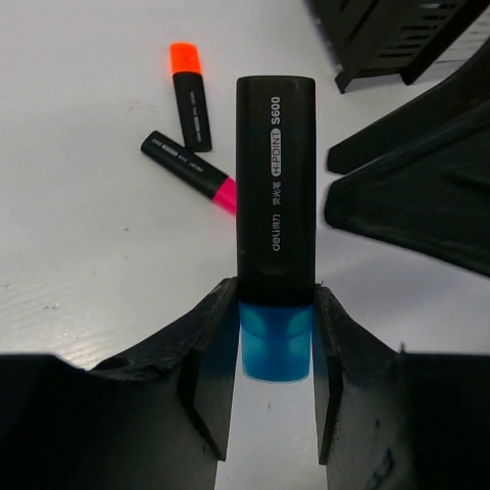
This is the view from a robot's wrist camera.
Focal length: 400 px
- Can the hand, opened 10mm, get around the orange-ended marker seen at <186, 65>?
(1) No
(2) Yes
- (1)
- Check whether the width of the blue-ended marker seen at <277, 127> is under 10mm.
(1) Yes
(2) No
- (2)
- Which of these is closer to the viewer: the orange-ended marker seen at <186, 65> or the blue-ended marker seen at <277, 127>?
(1) the blue-ended marker
(2) the orange-ended marker
- (1)
